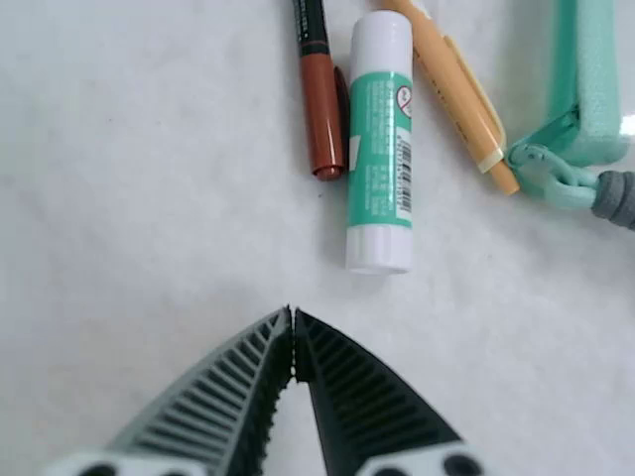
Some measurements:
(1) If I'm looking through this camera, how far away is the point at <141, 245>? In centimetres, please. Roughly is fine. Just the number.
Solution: 15
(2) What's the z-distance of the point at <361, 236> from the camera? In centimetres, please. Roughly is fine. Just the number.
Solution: 14
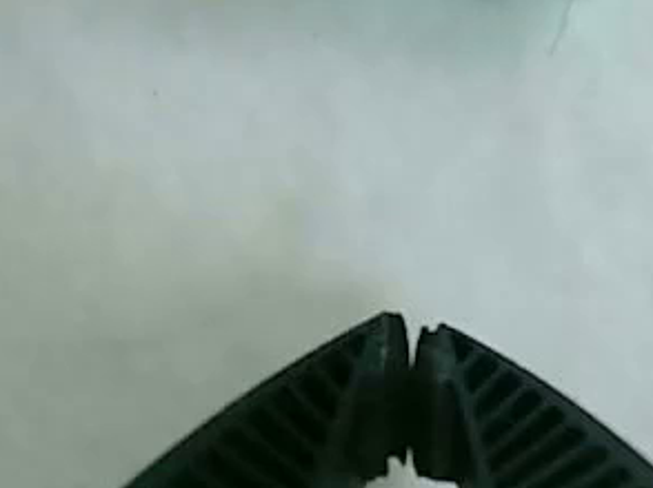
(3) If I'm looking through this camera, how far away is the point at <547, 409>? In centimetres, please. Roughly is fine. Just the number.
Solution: 11
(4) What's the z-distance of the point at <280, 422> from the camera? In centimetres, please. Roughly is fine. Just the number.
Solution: 11
